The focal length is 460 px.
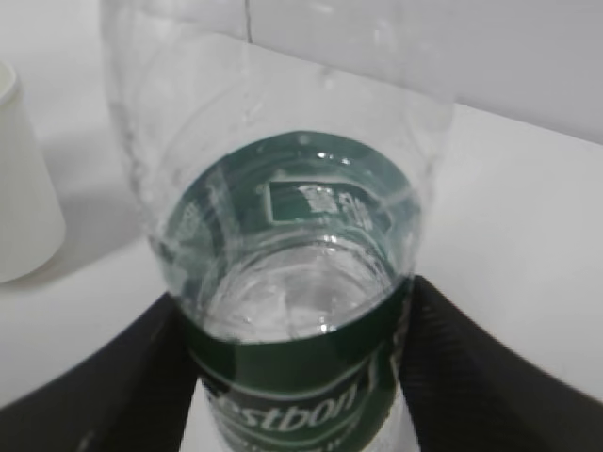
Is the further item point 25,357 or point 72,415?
point 25,357

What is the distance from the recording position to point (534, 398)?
68 millimetres

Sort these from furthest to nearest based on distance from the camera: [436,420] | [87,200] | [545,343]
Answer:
[87,200]
[545,343]
[436,420]

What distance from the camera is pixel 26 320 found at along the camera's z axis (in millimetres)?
218

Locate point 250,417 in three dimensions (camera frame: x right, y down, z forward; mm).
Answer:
(-11, 41, 92)

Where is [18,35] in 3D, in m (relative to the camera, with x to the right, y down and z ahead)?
(-0.339, -0.207, 0.554)

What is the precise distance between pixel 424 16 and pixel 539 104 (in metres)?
0.116

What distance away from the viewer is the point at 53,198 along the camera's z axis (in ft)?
0.791

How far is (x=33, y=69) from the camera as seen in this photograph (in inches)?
18.48

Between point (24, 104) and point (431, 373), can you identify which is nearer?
point (431, 373)

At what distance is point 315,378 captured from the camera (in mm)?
84

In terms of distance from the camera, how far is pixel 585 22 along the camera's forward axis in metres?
0.312

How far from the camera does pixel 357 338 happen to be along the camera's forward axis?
0.278 ft

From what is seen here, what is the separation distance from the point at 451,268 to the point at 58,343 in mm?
189

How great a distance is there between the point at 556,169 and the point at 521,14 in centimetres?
11.8

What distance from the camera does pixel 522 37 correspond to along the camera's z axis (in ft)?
1.118
